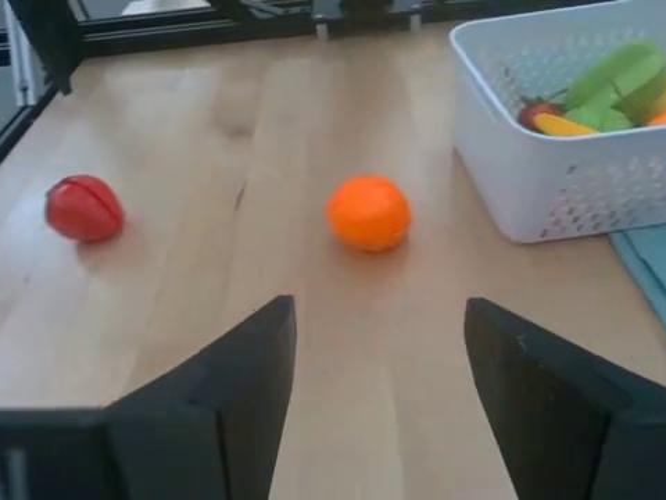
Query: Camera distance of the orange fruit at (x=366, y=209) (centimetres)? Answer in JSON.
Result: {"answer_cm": 27.4}
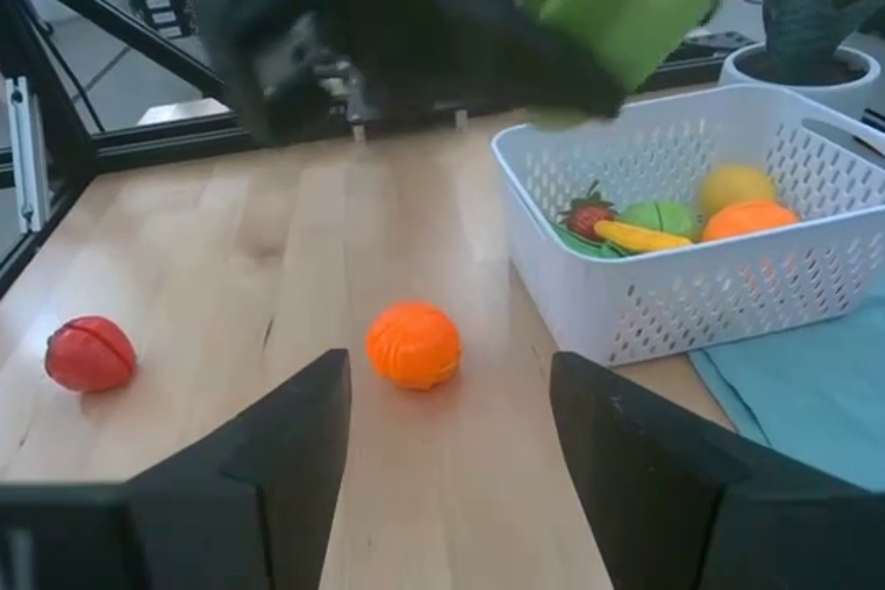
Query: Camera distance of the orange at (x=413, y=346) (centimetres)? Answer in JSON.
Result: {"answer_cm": 28.4}
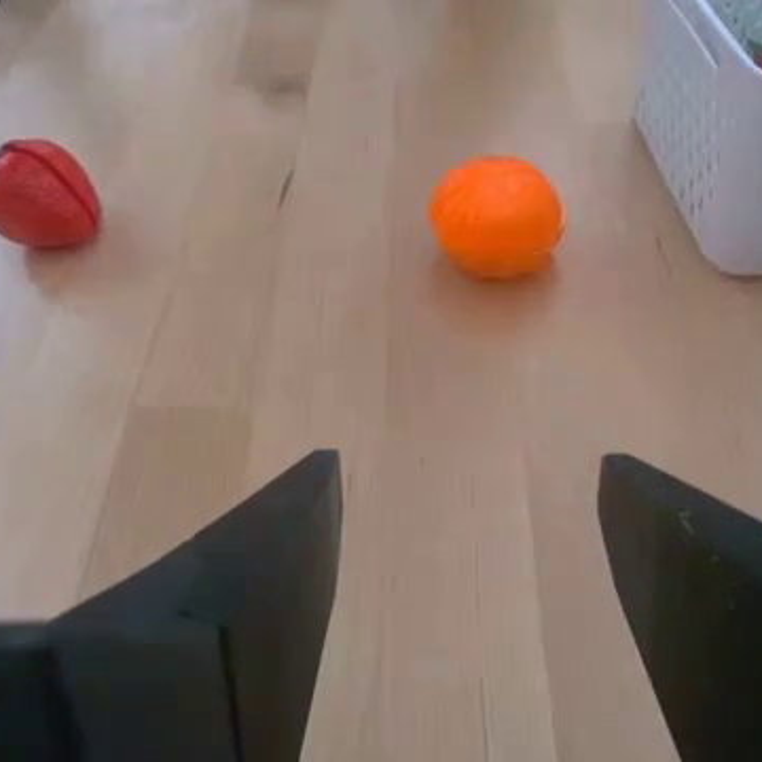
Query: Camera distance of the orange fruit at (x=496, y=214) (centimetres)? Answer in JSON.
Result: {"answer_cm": 25.8}
